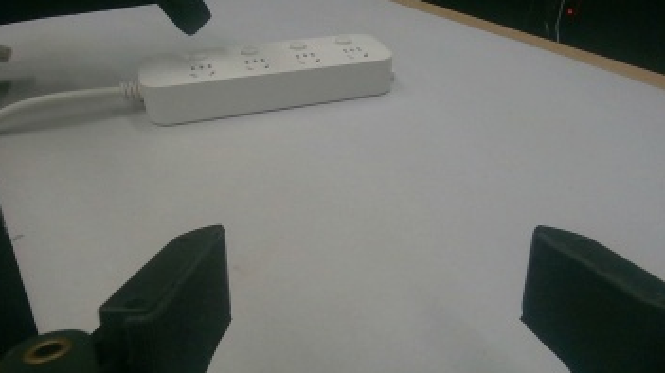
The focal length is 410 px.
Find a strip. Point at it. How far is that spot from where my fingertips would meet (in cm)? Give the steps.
Where the fingertips would meet: at (363, 254), depth: about 11.2 cm
Strip: at (264, 74), depth: about 30.7 cm
Ahead = object depth - fingertip depth = 30.7 - 11.2 = 19.5 cm
Right of the fingertips: about -5.8 cm
Down from the fingertips: about -12.0 cm
Total distance = sqrt(ahead^2 + right^2 + down^2) = sqrt(19.5^2 + (-5.8)^2 + (-12.0)^2) = 23.6 cm
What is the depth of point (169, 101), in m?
0.296
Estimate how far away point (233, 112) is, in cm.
31.7
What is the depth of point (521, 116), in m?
0.328
